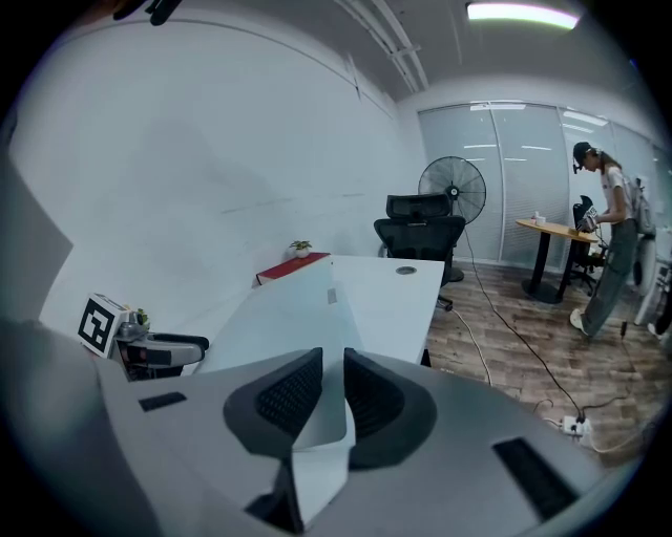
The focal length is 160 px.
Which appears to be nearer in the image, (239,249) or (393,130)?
(239,249)

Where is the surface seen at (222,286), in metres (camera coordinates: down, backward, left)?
(0.055, -0.497, 0.406)

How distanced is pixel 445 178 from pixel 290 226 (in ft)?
5.703

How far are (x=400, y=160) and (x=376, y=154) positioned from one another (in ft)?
2.570

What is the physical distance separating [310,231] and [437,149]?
236.6 cm

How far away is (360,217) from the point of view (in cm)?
113.0

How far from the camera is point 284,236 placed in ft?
2.224

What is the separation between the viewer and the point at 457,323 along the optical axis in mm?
1094

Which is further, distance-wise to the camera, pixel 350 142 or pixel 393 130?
pixel 393 130

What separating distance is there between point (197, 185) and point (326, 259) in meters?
0.546

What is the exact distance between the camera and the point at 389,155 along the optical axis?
4.817 feet

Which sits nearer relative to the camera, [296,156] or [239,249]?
[239,249]

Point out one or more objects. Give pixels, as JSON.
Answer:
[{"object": "person", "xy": [622, 243]}, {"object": "thin lid", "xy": [314, 315]}]

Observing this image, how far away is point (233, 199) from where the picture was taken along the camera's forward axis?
492 millimetres

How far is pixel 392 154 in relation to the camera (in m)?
1.532

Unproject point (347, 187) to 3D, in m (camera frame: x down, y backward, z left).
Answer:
(-0.559, -0.972, -0.078)

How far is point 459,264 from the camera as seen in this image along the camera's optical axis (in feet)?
6.422

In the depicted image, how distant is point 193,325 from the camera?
1.317ft
